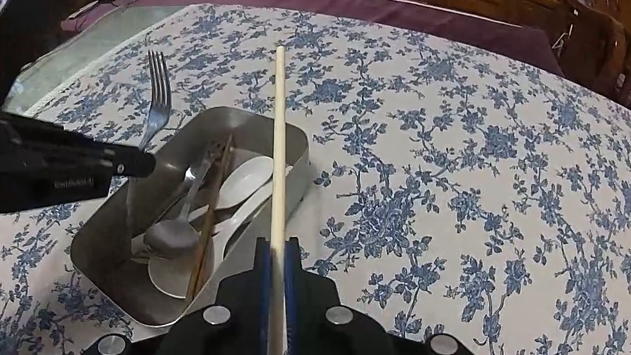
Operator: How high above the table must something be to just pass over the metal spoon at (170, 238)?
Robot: 3.7 cm
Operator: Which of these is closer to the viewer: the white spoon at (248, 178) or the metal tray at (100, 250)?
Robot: the metal tray
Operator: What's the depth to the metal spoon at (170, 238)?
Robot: 24.9 cm
